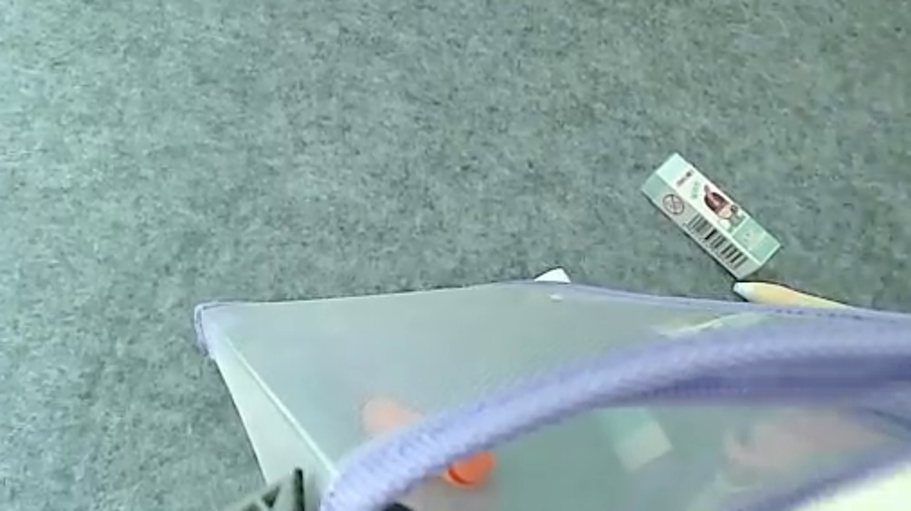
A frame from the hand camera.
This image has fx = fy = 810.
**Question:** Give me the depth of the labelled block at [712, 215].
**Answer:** 354 mm.

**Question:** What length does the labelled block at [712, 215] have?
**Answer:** 61 mm.

